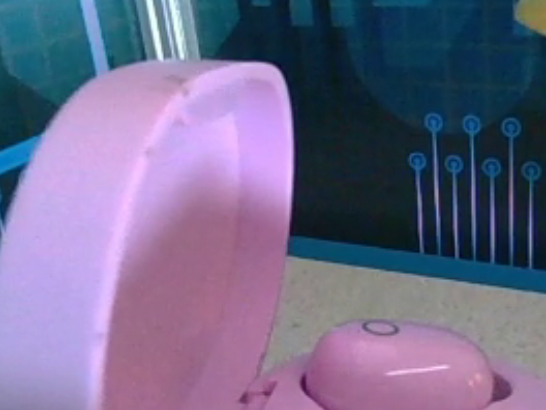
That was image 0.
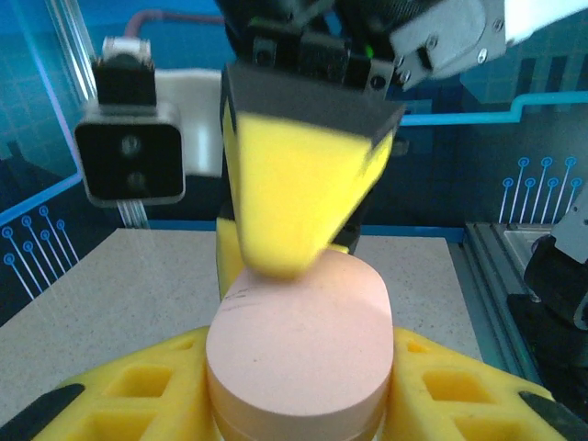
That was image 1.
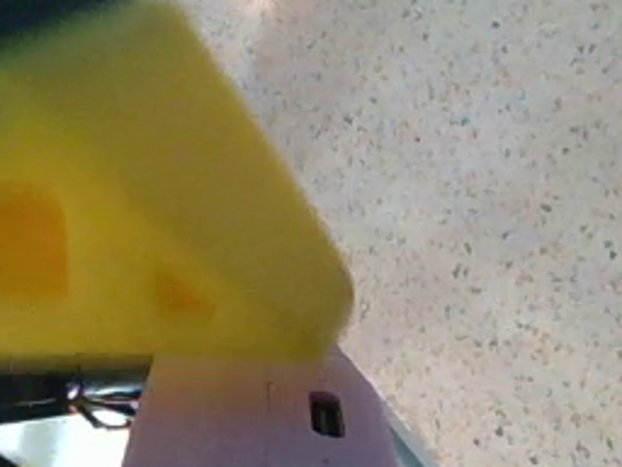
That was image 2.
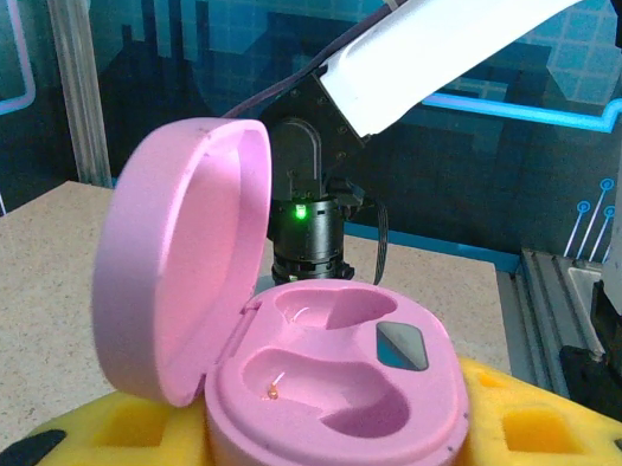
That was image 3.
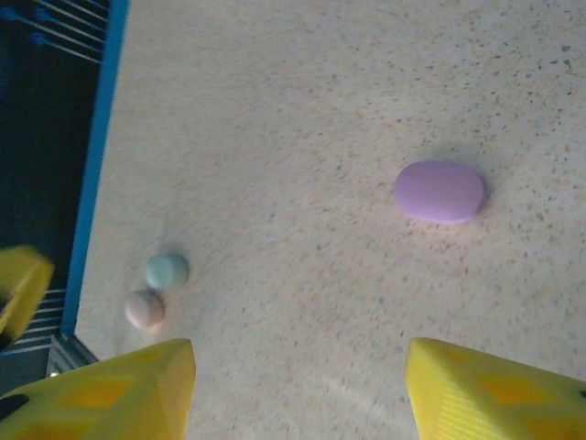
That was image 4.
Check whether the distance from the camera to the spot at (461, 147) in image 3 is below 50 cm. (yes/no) No.
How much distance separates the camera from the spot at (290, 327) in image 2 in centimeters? The photo places the spot at (290, 327) in image 2 at a depth of 8.3 cm.
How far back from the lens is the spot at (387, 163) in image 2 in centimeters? The distance between the lens and the spot at (387, 163) in image 2 is 37.9 cm.
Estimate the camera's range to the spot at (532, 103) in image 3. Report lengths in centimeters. The spot at (532, 103) in image 3 has a depth from the camera of 58.8 cm.
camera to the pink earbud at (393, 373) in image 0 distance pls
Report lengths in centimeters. The z-distance from the camera to the pink earbud at (393, 373) in image 0 is 8.3 cm.
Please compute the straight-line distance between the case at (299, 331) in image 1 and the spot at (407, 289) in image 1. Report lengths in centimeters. Measured in 3D, the distance from the case at (299, 331) in image 1 to the spot at (407, 289) in image 1 is 51.2 cm.
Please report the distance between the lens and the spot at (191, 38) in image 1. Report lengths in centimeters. From the lens, the spot at (191, 38) in image 1 is about 63.1 cm away.
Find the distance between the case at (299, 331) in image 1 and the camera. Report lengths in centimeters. From the lens, the case at (299, 331) in image 1 is about 7.2 cm away.
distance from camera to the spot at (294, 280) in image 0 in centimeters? The spot at (294, 280) in image 0 is at a depth of 75.0 cm.
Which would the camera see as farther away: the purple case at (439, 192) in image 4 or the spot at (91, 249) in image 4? Comparing the spot at (91, 249) in image 4 and the purple case at (439, 192) in image 4, the more distant object is the spot at (91, 249) in image 4.
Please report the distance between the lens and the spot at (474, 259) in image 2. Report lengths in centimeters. The camera sees the spot at (474, 259) in image 2 at a depth of 34.2 cm.
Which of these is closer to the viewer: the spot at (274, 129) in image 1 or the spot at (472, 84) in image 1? Between the spot at (274, 129) in image 1 and the spot at (472, 84) in image 1, the one that comes first in depth is the spot at (274, 129) in image 1.
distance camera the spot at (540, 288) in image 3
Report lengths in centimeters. The spot at (540, 288) in image 3 appears at a camera distance of 60.1 cm.
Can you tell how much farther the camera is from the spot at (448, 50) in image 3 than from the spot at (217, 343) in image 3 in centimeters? The depth gap between the spot at (217, 343) in image 3 and the farther spot at (448, 50) in image 3 is 18.0 cm.
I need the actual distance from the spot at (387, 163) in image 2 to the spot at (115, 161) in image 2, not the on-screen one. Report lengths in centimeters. The Euclidean distance from the spot at (387, 163) in image 2 to the spot at (115, 161) in image 2 measures 30.8 cm.
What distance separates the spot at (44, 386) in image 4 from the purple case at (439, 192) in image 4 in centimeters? The actual distance between the spot at (44, 386) in image 4 and the purple case at (439, 192) in image 4 is close to 22.9 cm.
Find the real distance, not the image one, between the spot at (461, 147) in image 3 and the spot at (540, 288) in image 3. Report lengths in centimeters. Between the spot at (461, 147) in image 3 and the spot at (540, 288) in image 3, the distance is 22.0 cm.
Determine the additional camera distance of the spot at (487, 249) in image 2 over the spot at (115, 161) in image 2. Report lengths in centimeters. How much farther the spot at (487, 249) in image 2 is than the spot at (115, 161) in image 2 from the camera: 26.1 cm.
